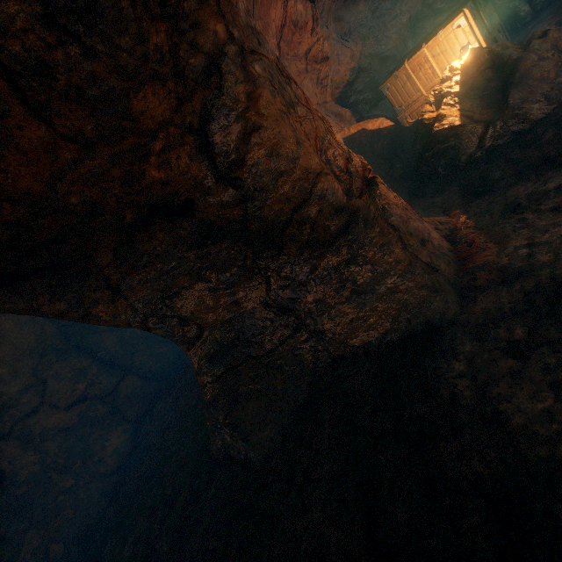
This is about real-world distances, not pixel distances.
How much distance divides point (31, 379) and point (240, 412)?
6.51 metres

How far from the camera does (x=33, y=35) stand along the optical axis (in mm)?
1650

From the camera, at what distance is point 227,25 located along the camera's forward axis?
2.24 m

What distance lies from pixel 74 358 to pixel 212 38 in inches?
351

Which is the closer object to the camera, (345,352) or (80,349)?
(345,352)

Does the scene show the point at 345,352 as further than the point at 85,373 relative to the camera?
No

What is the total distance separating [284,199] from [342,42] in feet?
27.7

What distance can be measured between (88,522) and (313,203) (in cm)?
732

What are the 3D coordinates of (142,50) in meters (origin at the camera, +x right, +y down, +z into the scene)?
(-0.91, -1.51, 1.84)

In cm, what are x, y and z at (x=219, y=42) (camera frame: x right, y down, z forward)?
(-49, -190, 224)

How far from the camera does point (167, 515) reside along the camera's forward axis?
412 centimetres

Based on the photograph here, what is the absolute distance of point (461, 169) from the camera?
5086 mm

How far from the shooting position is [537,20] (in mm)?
7684

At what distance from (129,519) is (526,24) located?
1548 cm

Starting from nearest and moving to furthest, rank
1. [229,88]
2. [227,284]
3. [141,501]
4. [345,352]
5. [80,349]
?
[229,88] → [345,352] → [227,284] → [141,501] → [80,349]

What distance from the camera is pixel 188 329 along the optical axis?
3.86 metres

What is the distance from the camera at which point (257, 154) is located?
246cm

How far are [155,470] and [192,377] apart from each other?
7.06ft

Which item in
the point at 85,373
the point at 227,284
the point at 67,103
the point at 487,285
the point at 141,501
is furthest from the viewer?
the point at 85,373

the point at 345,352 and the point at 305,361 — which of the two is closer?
the point at 345,352

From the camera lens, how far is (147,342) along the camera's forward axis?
10.2 meters

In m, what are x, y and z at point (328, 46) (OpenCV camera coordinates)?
(1.37, -6.70, 8.04)

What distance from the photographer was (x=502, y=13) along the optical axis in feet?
28.0
